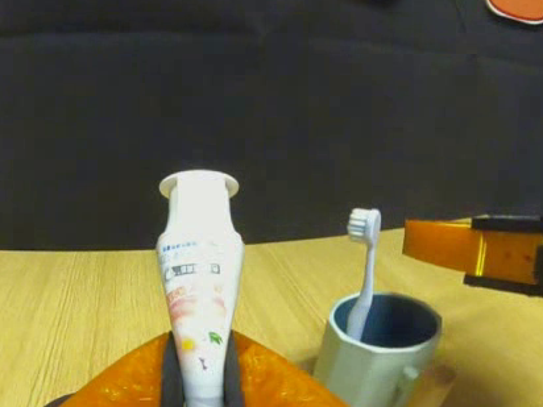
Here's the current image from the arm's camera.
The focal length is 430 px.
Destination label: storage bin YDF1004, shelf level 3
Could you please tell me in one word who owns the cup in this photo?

Unknown

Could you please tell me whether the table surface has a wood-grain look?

Yes, the table surface has a light wood-grain look.

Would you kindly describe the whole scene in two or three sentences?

A white tube with colourful printing stands upright near orange gripper fingers, above a light wood-grain surface. To the right, a pale cup with a darker inside holds a white toothbrush. A dark backdrop fills the area behind the table, with part of an orange-red object at the top right corner.

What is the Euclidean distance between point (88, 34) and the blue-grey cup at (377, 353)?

~0.471 m.

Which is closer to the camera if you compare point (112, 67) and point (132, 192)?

Point (112, 67).

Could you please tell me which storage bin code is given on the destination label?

Storage bin YDF1004

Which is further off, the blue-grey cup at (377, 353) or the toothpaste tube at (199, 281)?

The blue-grey cup.

